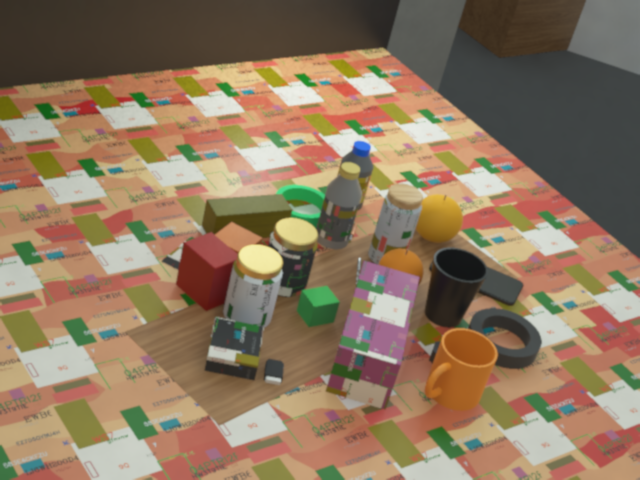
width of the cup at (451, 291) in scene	0.2 ft
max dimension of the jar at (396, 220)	0.4 ft
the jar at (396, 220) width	0.2 ft
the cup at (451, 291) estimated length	0.4 ft
